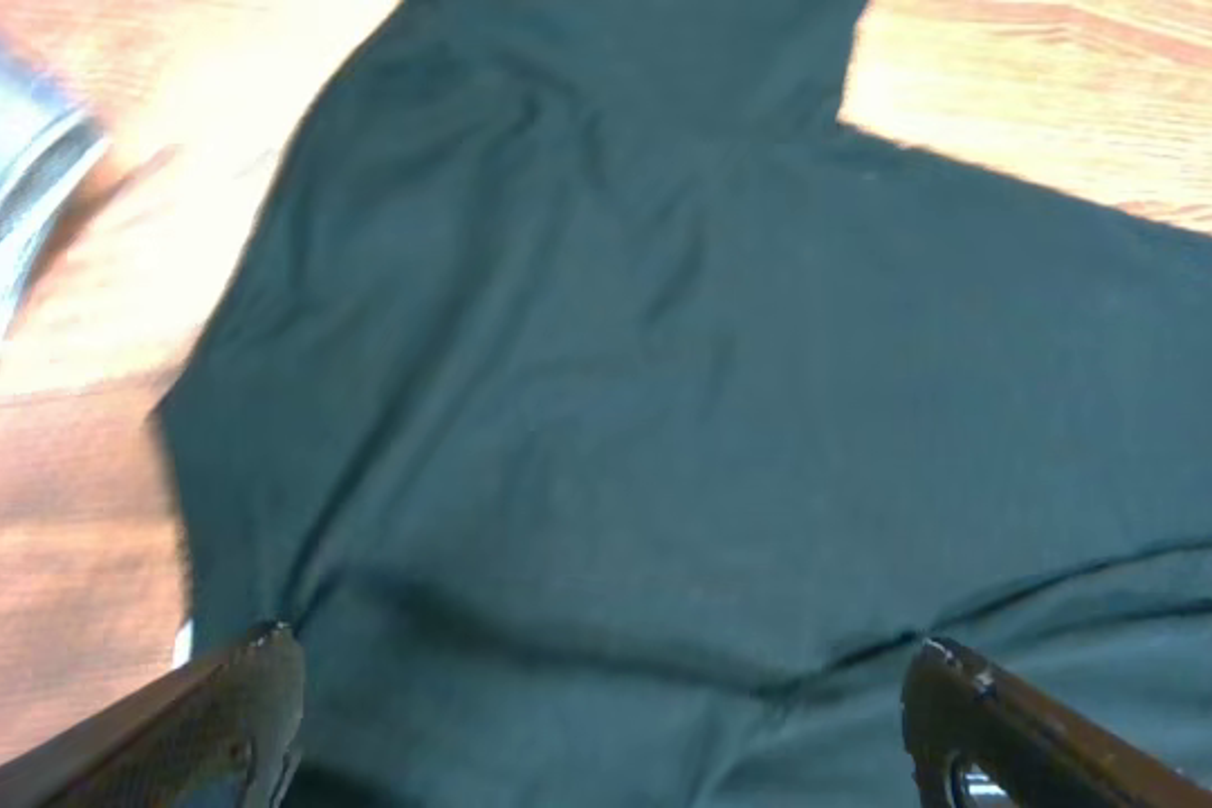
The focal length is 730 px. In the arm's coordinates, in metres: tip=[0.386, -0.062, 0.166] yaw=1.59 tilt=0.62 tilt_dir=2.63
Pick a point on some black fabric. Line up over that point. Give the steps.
Black fabric: pixel (687, 396)
Where the gripper would land: (439, 530)
Offset right in the image ≈ 0.097 m
Offset up in the image ≈ 0.051 m
Image right, in the arm's axes = (cos(yaw), sin(yaw)) = (cos(1.59), sin(1.59)) = (-0.019, 1.000)
Image up, in the arm's axes = (-sin(yaw), cos(yaw)) = (-1.000, -0.019)
Move = offset right × image right + offset up × image up = 0.097 × (-0.019, 1.000) + 0.051 × (-1.000, -0.019) = (-0.053, 0.096) m
New position = tip + move = (0.386, -0.062) + (-0.053, 0.096) = (0.333, 0.034) m
Distance to move = √((-0.053)² + 0.096²) = 0.110 m
Already lined up (within 0.02 m)? 0.110 ≥ 0.02, so no
